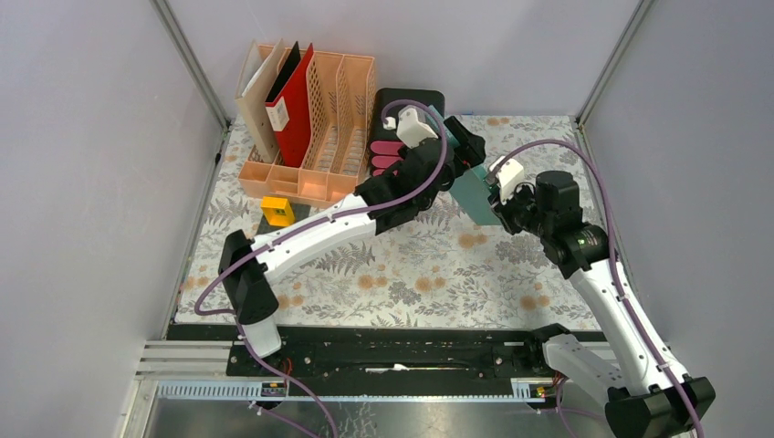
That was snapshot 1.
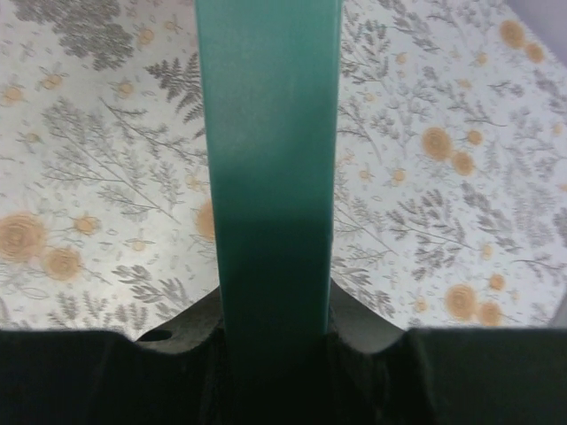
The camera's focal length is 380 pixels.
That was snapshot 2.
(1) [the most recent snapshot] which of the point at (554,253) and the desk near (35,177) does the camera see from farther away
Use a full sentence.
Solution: Between the point at (554,253) and the desk near (35,177), the more distant from the lens is the point at (554,253).
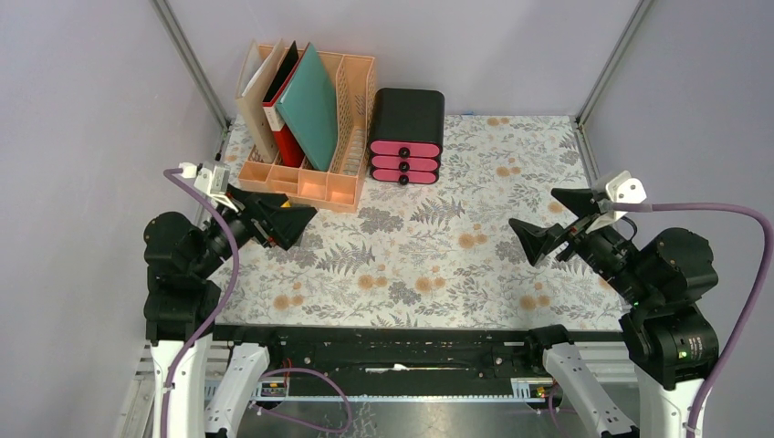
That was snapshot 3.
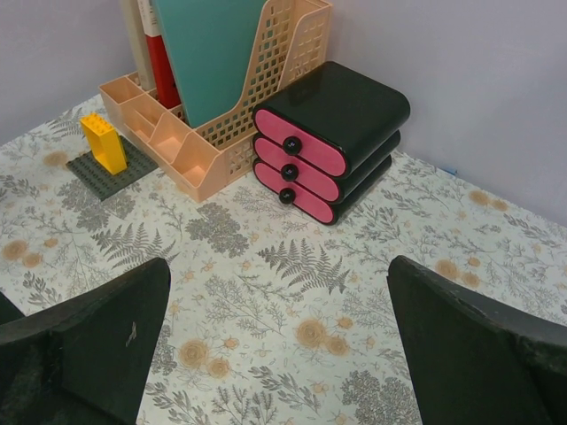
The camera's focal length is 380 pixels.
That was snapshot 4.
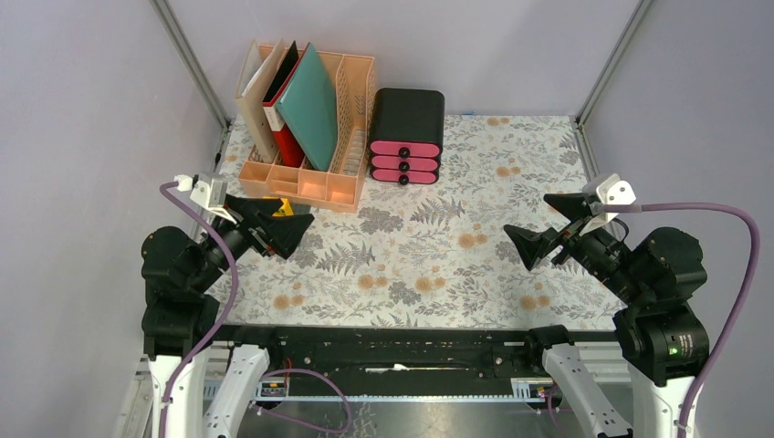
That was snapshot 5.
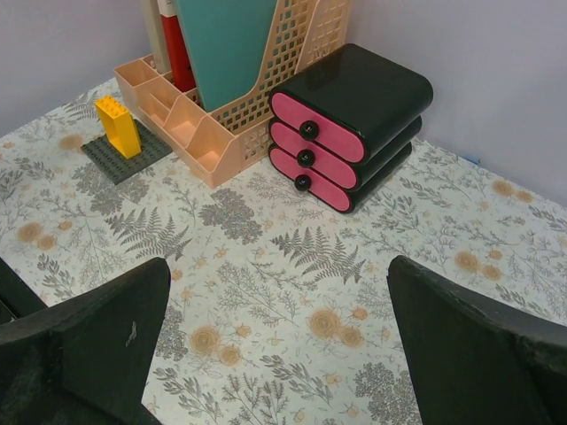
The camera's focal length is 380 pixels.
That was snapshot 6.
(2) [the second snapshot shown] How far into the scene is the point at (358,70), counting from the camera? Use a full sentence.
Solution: The camera is separated from the point at (358,70) by 43.1 cm.
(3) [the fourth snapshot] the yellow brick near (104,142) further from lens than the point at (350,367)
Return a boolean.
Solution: True
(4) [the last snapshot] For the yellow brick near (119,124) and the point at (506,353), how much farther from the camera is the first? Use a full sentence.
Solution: The difference in camera distance, the yellow brick near (119,124) minus the point at (506,353), is 59.3 cm.
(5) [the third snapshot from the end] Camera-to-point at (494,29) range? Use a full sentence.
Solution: The camera is separated from the point at (494,29) by 59.9 cm.
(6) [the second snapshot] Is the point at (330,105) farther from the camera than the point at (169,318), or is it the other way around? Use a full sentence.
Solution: When the point at (330,105) and the point at (169,318) are compared by camera distance, the farther is the point at (169,318).
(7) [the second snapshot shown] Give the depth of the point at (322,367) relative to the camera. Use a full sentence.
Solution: The depth of the point at (322,367) is 8.1 cm.
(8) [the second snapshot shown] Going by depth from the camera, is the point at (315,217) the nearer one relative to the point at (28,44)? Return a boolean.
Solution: True
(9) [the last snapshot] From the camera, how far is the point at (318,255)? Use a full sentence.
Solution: The point at (318,255) is at a depth of 62.4 cm.
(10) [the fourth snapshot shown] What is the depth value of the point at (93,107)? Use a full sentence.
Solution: The point at (93,107) sits 87.7 cm from the camera.
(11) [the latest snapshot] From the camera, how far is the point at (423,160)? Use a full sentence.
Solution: The point at (423,160) sits 77.0 cm from the camera.
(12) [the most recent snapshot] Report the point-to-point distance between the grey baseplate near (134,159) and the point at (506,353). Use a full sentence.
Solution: Going straight from the grey baseplate near (134,159) to the point at (506,353) covers 74.8 cm.
